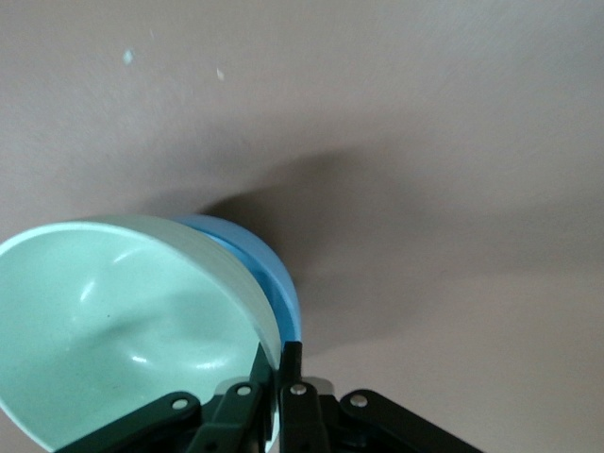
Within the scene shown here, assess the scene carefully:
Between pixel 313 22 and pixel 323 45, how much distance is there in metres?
0.012

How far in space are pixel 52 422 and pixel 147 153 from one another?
149 millimetres

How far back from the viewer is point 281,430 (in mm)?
91

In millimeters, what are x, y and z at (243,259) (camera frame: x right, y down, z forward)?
(-29, 15, 177)

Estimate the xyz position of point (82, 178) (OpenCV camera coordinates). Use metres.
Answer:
(-0.147, -0.033, 0.241)

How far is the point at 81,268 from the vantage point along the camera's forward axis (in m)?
0.173

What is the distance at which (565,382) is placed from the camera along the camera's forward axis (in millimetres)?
235

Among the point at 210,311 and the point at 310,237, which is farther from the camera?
the point at 310,237

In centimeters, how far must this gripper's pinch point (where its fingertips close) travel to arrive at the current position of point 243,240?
6.3

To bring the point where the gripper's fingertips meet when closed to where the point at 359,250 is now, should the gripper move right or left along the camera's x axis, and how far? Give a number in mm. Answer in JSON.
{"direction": "right", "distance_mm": 45}

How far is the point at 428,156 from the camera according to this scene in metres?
0.198

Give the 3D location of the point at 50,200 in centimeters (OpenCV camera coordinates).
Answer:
(-17.7, -1.9, 25.3)

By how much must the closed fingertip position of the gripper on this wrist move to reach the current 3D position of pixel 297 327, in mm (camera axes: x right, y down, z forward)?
(7, -10, 19)

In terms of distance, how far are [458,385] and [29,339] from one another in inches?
10.00

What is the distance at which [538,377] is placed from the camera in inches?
9.36

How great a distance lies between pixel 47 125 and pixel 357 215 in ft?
0.668

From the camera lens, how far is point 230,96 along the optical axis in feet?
0.672

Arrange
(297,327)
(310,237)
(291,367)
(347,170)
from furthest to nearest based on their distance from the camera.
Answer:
1. (310,237)
2. (347,170)
3. (297,327)
4. (291,367)

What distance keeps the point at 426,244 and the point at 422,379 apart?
0.105 m

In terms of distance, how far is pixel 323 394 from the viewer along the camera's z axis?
122 millimetres

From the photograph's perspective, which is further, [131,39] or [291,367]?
[131,39]

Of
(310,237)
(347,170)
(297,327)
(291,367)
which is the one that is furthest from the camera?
(310,237)

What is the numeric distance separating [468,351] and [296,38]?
21.9cm

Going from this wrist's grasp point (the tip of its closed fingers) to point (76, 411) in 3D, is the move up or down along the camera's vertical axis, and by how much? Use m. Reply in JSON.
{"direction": "down", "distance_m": 0.027}

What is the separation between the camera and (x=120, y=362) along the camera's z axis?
189mm

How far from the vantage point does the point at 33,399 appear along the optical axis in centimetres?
15.9
